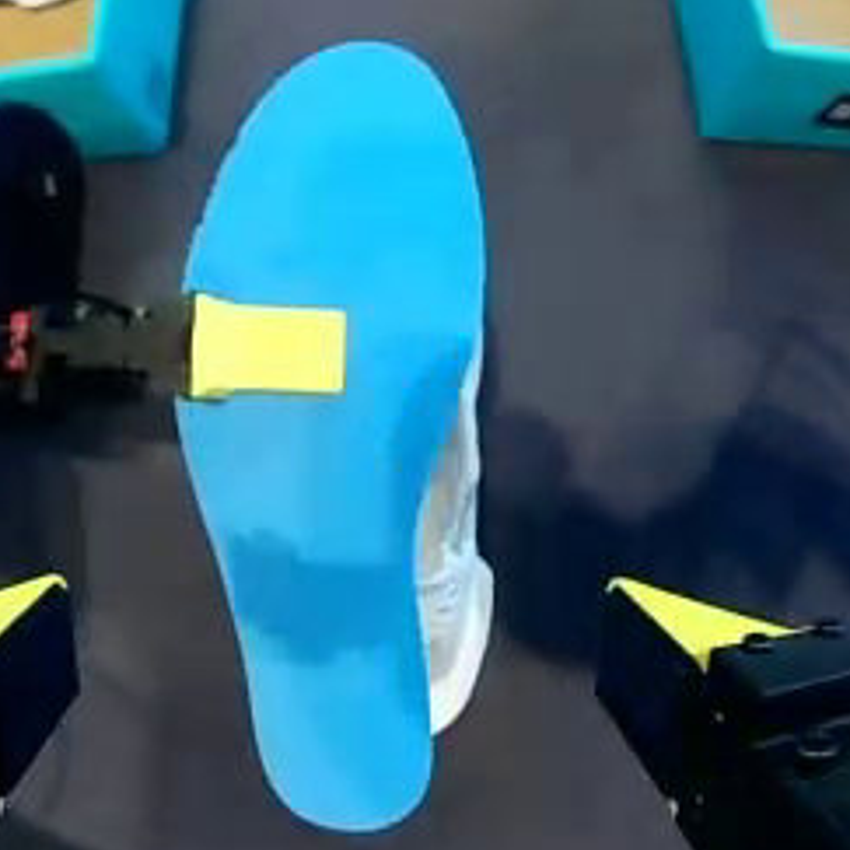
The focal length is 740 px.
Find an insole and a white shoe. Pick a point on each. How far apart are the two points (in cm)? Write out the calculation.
Insole: pixel (341, 208), depth ~ 20.8 cm
White shoe: pixel (449, 568), depth ~ 37.0 cm
Difference across the image ~ 17.1 cm
Depth difference = 37.0 - 20.8 = 16.2 cm
Distance = sqrt(difference across the image**2 + depth difference**2) = sqrt(17.1**2 + 16.2**2) = 23.6 cm
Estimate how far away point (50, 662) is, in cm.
9.5
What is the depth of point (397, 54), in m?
0.214
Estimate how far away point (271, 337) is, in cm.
19.3
